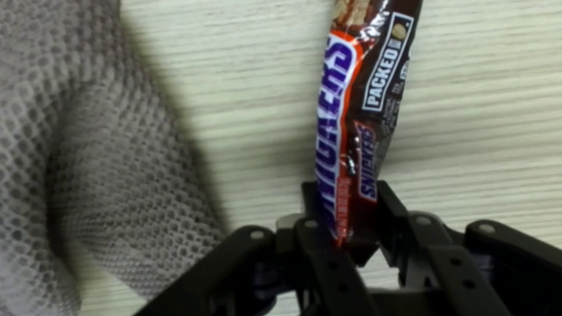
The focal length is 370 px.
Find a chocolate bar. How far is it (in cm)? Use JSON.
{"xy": [377, 9], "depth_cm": 13.0}
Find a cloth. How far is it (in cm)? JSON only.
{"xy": [70, 164], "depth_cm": 16.9}
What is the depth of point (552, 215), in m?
0.184
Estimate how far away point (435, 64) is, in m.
0.169
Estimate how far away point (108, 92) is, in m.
0.147
